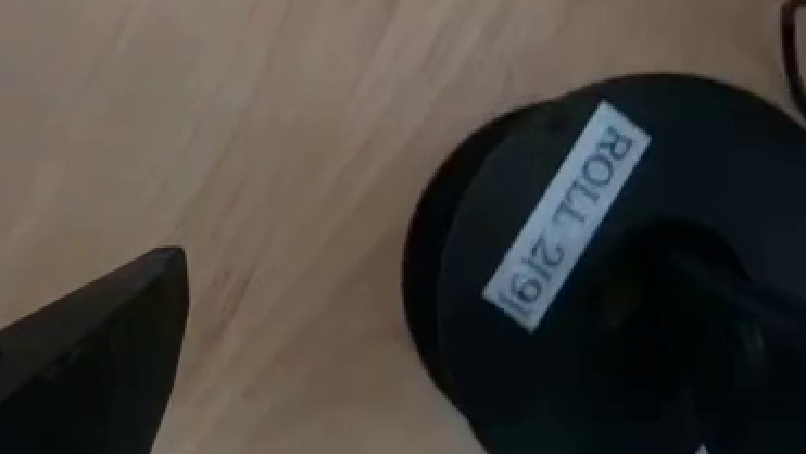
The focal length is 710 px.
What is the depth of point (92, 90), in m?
0.128
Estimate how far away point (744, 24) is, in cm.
14.0
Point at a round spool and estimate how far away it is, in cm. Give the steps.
Position in the image: (552, 376)
Edges: (489, 450), (773, 108)
Size in the image = √((773 − 489)² + (450 − 108)²) = 445 px
True size ≈ 6.6 cm
Distance from the camera = focal length × true size ÷ size in the image = 710 × 6.6 ÷ 445 = 10.5 cm
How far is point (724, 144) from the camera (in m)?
0.103
